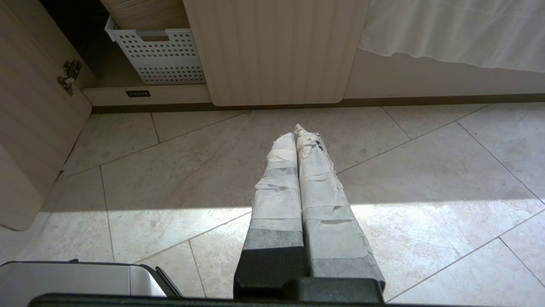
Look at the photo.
Q: Is the spot at <192, 283> or the spot at <256, 160> the nearer one?
[A] the spot at <192, 283> [B] the spot at <256, 160>
A: [A]
Q: Is the spot at <205, 293> or the spot at <221, 72> the nearer one?
[A] the spot at <221, 72> [B] the spot at <205, 293>
A: [B]
Q: How far away does the spot at <444, 228> sit from the point where this was shot?
[A] 44.1 centimeters [B] 69.1 centimeters
A: [B]
